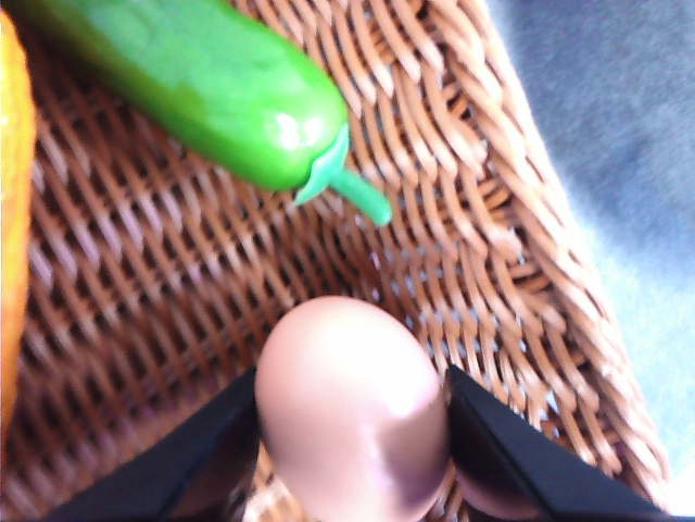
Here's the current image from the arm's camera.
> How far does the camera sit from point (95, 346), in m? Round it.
0.12 metres
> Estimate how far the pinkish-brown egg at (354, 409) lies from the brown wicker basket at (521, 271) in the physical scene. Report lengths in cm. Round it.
5 centimetres
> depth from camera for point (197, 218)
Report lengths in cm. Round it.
13 centimetres
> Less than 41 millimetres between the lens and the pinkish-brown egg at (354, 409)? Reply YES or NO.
NO
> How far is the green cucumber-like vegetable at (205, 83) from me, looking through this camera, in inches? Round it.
4 inches
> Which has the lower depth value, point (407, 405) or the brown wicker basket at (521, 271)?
Point (407, 405)
